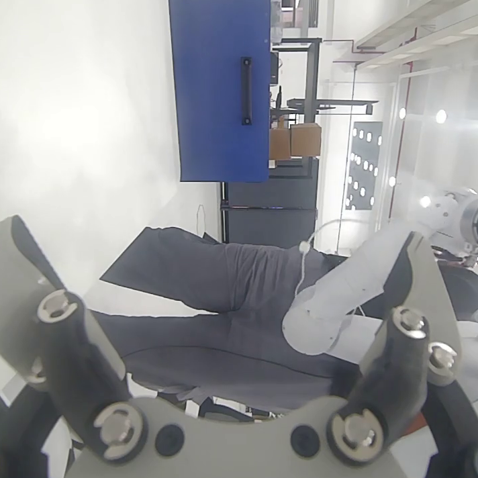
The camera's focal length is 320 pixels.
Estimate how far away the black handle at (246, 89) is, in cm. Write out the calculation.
Physical size ≈ 13.8 cm
Edge pixels: (246, 56), (246, 125)
Apparent size = 125 - 56 = 69 px
Depth = focal length × physical size / apparent size = 320 × 13.8 / 69 = 64.0 cm
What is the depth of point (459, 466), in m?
0.063
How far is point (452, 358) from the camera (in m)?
0.079
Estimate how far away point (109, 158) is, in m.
0.379
